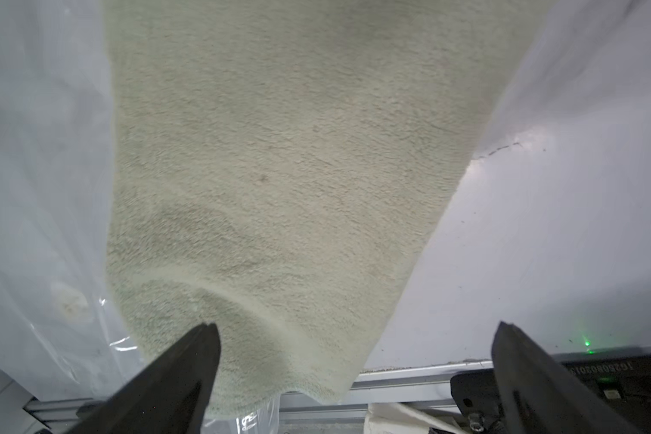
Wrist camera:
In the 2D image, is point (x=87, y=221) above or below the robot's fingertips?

above

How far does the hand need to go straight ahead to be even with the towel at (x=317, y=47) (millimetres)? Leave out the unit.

89

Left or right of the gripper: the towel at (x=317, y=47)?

left

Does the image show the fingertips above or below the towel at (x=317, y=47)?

below

